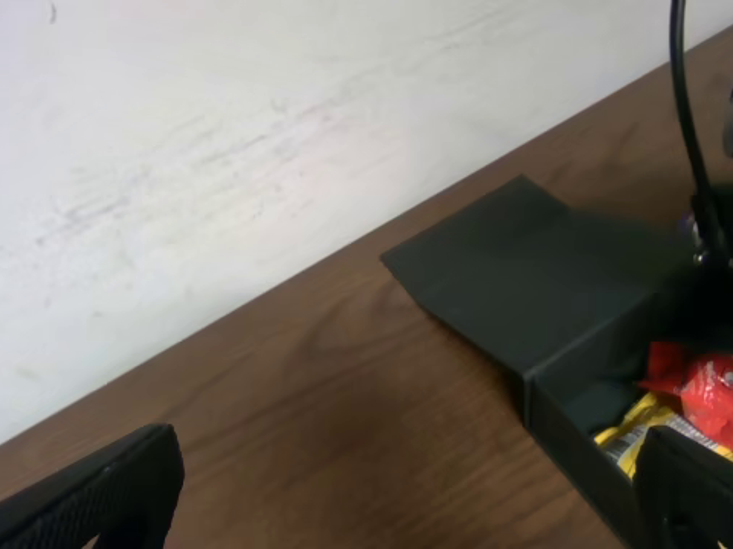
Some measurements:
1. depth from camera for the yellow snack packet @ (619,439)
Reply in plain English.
About 35.4 centimetres.
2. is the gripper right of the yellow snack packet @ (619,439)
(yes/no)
no
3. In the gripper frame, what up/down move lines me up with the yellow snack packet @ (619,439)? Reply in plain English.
It's 19.0 centimetres down.
